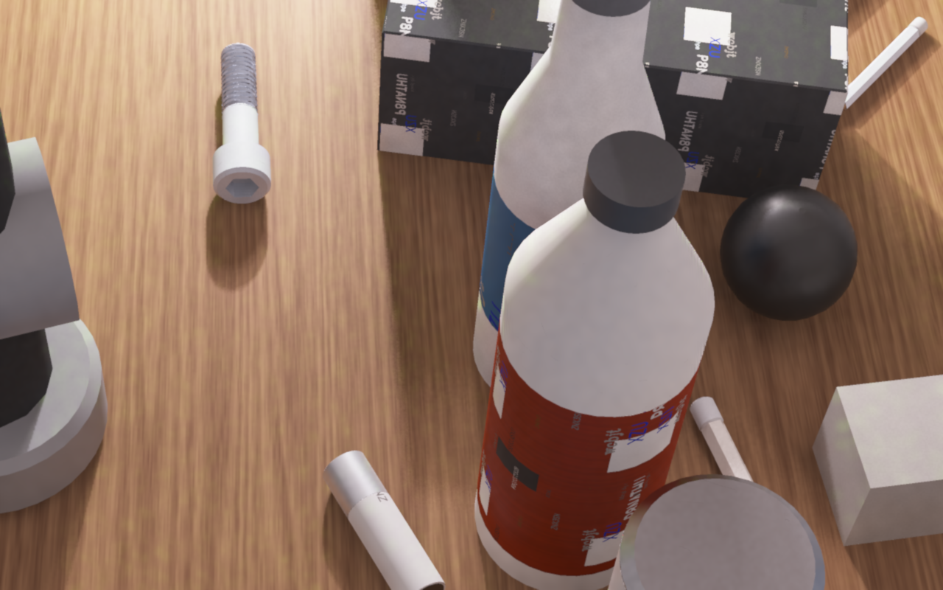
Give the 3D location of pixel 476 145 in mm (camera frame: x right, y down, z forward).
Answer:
(2, -66, 849)

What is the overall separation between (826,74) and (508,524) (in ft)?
0.777

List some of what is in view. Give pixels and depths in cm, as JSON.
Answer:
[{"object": "bottle", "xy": [591, 369], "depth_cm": 61.6}, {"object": "bolt", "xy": [240, 131], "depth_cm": 83.4}]

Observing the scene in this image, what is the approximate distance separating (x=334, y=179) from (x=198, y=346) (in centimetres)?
10.4

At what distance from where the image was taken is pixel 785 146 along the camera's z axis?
826mm

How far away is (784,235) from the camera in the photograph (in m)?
0.778

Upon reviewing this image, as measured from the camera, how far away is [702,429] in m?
0.778

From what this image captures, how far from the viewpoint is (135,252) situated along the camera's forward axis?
81.8 centimetres

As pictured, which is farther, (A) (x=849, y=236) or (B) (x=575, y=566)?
(A) (x=849, y=236)

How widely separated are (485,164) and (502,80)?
57mm

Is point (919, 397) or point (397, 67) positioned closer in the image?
point (919, 397)

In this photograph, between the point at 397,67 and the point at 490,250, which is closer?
the point at 490,250

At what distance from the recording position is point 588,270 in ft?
1.977

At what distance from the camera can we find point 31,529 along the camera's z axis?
2.425 ft

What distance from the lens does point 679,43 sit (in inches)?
31.67

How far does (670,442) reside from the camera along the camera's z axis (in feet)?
2.209

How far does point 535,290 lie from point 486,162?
24.5cm

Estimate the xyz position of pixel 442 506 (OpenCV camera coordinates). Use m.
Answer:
(-0.011, 0.083, 0.757)
